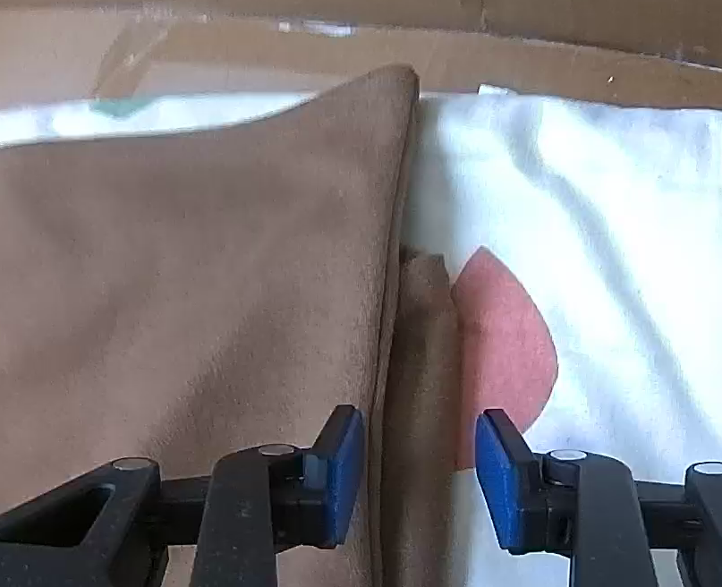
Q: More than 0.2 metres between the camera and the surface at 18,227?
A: yes
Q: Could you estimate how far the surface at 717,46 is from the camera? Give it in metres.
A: I'd say 0.206 metres.
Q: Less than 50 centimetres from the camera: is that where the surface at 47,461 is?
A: yes
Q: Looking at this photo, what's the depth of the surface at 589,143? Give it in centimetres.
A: It's roughly 20.1 centimetres from the lens.
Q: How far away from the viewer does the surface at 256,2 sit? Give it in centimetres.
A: Depth: 30.5 centimetres.
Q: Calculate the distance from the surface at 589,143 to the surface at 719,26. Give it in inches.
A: Estimated: 2.7 inches.
